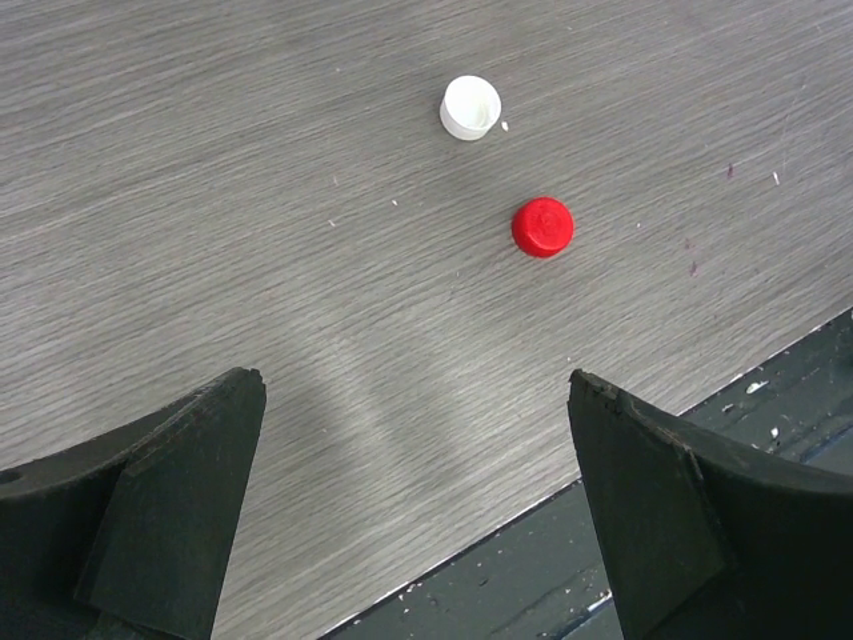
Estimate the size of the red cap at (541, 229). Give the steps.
Physical size ≈ 3.3 cm
Edge pixels: (521, 250), (564, 207)
Apparent size = √((564 - 521)² + (250 - 207)²) = 61 px
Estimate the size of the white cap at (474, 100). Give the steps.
Physical size ≈ 3.4 cm
Edge pixels: (446, 129), (491, 85)
Apparent size = √((491 - 446)² + (129 - 85)²) = 63 px
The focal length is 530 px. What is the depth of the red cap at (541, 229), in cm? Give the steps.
Distance from the camera = focal length · physical size / apparent size = 530 · 3.3 / 61 = 28.7 cm
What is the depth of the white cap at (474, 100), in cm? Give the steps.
Distance from the camera = focal length · physical size / apparent size = 530 · 3.4 / 63 = 28.6 cm
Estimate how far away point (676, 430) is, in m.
0.096
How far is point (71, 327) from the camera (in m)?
0.229
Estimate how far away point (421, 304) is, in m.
0.267
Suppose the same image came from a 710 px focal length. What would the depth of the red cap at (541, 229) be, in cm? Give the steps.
Distance from the camera = focal length · physical size / apparent size = 710 · 3.3 / 61 = 38.4 cm
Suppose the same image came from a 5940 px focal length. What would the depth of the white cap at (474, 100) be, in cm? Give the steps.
Distance from the camera = focal length · physical size / apparent size = 5940 · 3.4 / 63 = 320.6 cm
